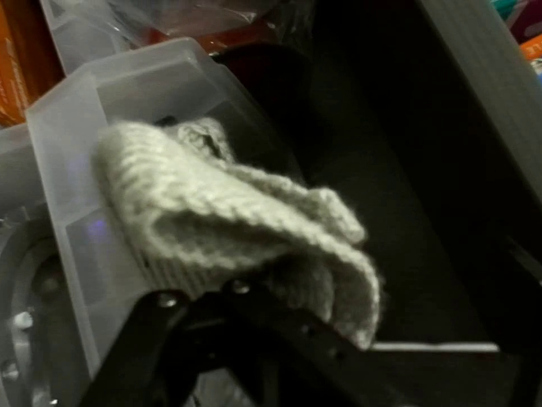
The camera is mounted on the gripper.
- Distance from point (339, 386) to point (487, 371) in cm?
- About 3.6 cm.
- Distance of point (339, 386) from camera < 11 cm? True or false?
- True
- Which one is less deep in the scene, point (143, 34) or point (57, 204)?
- The closer one is point (57, 204).
- In this picture, how far from the camera is point (492, 106) in cm?
- It's about 15.8 cm away.
- How far off is point (46, 253) from whoever took this picture in cm?
- The depth is 29.5 cm.
